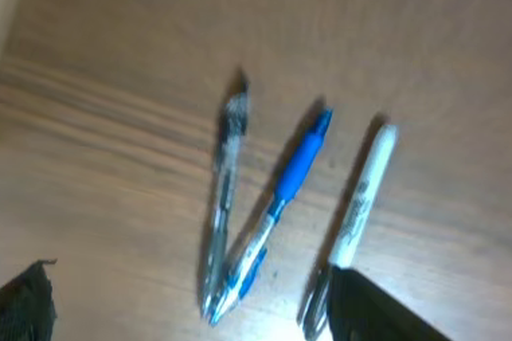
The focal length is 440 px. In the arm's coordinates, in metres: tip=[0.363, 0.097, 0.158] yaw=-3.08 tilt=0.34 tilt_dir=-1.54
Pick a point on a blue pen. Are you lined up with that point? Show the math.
Blue pen: at (243, 269)
Where the gripper would land: (191, 162)
Error right in the image ≈ 0.032 m
Error up in the image ≈ -0.064 m
Image right, in the arm's axes = (cos(yaw), sin(yaw)) = (cos(-3.08), sin(-3.08)) = (-0.998, -0.062)
Image up, in the arm's axes = (-sin(yaw), cos(yaw)) = (0.062, -0.998)
Move = error right × image right + error up × image up = 0.032 × (-0.998, -0.062) + (-0.064) × (0.062, -0.998) = (-0.036, 0.062) m
Goal = tip + move = (0.363, 0.097) + (-0.036, 0.062) = (0.327, 0.159) m
Length of the move = √((-0.036)² + 0.062²) = 0.072 m
Lined up (within 0.02 m)? 0.072 ≥ 0.02, so no
